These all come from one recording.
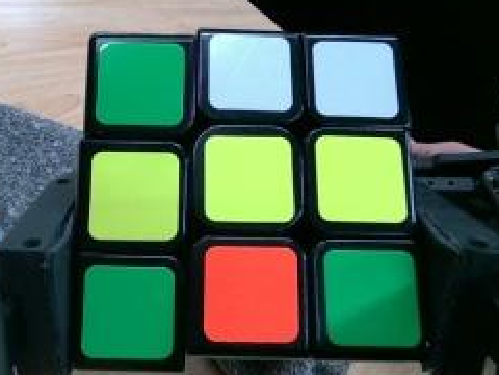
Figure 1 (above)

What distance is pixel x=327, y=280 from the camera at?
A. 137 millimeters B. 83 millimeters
B
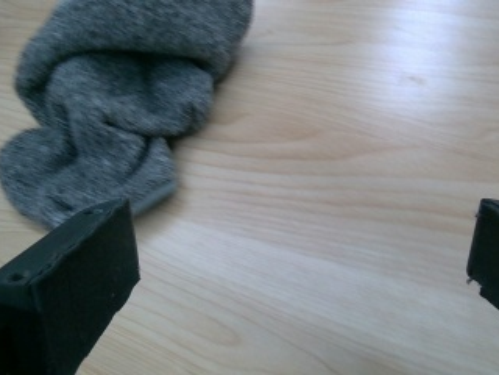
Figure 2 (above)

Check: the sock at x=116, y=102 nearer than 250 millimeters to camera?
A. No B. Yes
B
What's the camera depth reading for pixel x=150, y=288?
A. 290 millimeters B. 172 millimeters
B
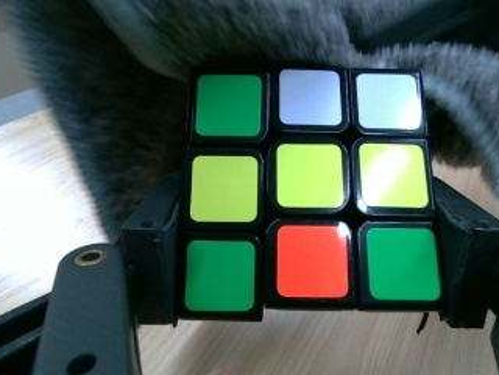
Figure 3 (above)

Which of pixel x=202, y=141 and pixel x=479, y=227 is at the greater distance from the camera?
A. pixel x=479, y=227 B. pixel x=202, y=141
B
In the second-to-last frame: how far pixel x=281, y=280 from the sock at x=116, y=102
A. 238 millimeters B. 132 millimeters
B
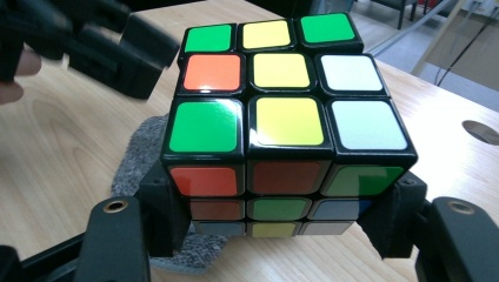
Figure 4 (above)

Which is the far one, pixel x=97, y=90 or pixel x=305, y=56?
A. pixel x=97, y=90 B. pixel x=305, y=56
A
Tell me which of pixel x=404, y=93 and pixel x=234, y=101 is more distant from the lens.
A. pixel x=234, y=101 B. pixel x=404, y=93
B
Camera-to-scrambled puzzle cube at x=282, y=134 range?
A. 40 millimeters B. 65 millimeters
B
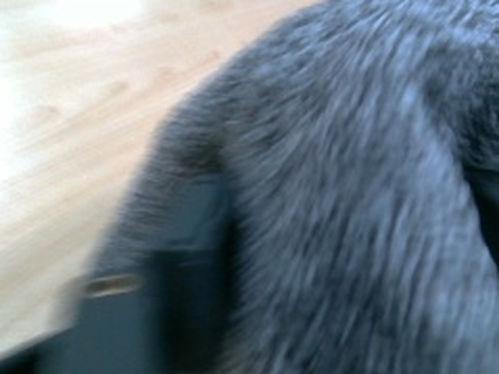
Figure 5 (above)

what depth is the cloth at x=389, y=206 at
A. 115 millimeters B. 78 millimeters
B
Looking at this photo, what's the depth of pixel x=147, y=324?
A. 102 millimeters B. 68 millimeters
B
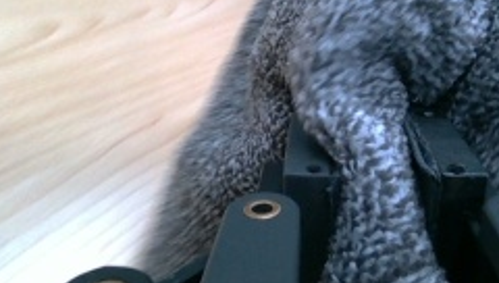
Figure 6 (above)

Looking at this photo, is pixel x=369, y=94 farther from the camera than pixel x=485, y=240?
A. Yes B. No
A
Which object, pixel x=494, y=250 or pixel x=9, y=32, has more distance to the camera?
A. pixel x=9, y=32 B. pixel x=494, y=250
A
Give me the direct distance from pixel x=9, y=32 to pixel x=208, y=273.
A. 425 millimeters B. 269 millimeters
B
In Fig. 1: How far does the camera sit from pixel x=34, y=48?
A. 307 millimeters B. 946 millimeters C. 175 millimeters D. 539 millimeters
A
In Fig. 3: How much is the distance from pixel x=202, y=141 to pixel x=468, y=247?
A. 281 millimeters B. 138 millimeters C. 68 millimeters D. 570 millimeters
C
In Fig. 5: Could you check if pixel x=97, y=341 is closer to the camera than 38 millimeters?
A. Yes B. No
B
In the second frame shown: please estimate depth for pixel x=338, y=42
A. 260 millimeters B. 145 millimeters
A
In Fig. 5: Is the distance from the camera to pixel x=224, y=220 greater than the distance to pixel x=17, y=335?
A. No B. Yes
A
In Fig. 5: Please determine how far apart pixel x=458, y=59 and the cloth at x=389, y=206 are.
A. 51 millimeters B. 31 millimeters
B
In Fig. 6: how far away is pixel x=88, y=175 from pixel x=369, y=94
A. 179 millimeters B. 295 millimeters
A
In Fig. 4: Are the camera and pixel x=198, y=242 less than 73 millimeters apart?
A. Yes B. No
B
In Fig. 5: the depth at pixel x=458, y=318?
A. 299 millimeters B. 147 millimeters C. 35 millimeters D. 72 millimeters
D
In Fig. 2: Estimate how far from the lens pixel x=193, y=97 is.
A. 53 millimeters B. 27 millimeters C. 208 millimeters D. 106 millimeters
C
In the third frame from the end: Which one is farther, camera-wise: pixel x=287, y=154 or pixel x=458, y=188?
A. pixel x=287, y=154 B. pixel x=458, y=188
B
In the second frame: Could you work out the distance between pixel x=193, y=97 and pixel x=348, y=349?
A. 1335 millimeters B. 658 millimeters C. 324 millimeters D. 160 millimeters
D
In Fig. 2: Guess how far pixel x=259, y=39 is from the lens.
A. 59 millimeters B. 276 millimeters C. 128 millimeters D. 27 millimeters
B
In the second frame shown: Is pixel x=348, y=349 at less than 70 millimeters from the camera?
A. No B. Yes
A
